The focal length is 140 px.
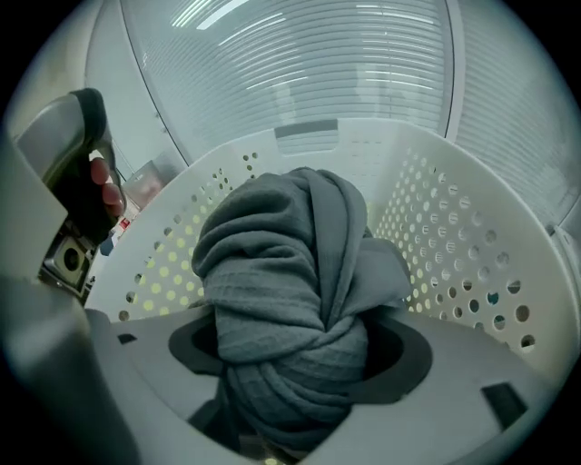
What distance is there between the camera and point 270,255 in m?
0.076

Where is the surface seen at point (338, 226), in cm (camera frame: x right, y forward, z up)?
(3.0, 8.5, 0.4)

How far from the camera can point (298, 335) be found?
0.056 metres

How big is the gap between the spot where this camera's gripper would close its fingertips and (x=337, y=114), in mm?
447

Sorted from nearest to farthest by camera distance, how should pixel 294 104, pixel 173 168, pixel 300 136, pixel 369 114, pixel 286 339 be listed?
pixel 286 339 → pixel 369 114 → pixel 294 104 → pixel 300 136 → pixel 173 168

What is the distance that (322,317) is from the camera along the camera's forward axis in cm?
6.9

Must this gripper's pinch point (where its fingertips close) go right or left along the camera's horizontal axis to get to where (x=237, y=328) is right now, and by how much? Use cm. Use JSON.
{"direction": "left", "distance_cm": 2.0}

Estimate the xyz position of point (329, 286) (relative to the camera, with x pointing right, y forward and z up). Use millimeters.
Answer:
(22, 75, -31)

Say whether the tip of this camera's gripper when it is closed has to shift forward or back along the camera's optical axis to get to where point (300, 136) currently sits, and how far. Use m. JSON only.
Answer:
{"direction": "forward", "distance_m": 0.278}

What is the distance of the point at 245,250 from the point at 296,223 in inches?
1.36

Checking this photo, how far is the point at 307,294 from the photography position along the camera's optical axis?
0.068 meters

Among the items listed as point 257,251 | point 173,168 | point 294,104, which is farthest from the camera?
point 173,168

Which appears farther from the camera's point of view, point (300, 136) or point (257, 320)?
point (300, 136)

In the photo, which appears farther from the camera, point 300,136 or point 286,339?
point 300,136

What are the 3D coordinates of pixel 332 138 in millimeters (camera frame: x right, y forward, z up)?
(125, 358, 286)

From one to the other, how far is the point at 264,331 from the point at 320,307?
33 mm

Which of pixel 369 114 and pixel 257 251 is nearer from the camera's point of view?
pixel 257 251

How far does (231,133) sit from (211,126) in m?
0.106

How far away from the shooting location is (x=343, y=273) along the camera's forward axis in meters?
0.075

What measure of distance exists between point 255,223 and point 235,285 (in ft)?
0.126

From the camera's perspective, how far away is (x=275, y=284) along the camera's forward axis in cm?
6.6

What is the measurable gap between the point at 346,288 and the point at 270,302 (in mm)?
43

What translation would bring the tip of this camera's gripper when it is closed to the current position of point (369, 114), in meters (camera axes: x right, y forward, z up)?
(0.214, 0.161, 0.367)

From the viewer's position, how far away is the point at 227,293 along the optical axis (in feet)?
0.213

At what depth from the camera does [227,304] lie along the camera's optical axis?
0.062 m

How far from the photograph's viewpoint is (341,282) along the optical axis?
0.240ft

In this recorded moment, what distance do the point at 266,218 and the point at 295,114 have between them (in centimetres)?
42.4
